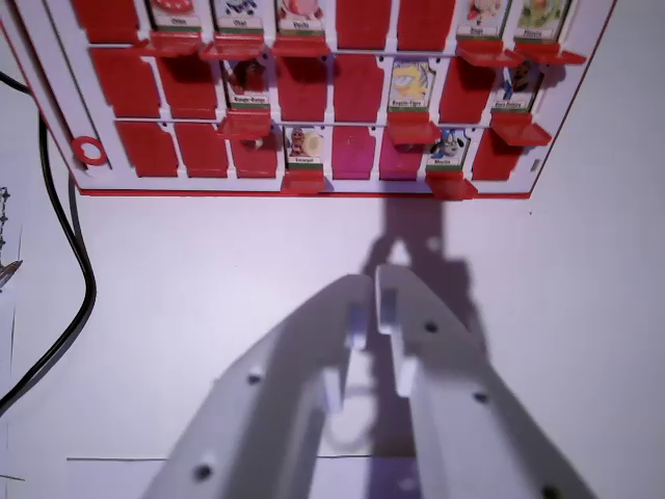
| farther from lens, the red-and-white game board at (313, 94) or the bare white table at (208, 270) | The bare white table. |
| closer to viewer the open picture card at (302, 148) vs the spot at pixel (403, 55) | The spot at pixel (403, 55). |
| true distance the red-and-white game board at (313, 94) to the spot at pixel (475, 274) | 7 in. |
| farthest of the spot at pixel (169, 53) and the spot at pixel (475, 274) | The spot at pixel (475, 274). |
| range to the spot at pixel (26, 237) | 10 in. |
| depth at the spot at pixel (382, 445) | 10 in. |
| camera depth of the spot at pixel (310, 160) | 9 in. |
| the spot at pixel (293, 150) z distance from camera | 9 in. |
